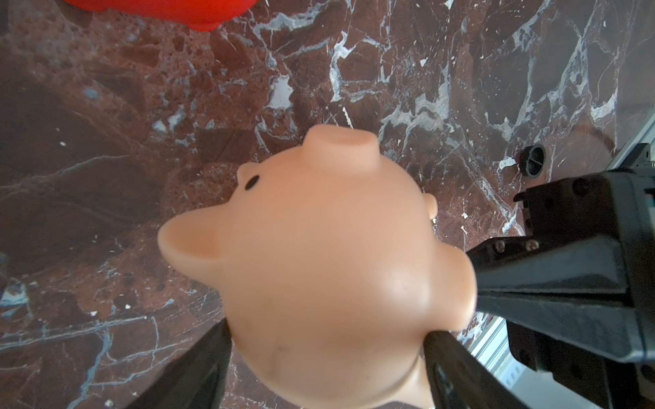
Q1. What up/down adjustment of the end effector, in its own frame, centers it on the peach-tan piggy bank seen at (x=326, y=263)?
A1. Moving 0.040 m up aligns it.

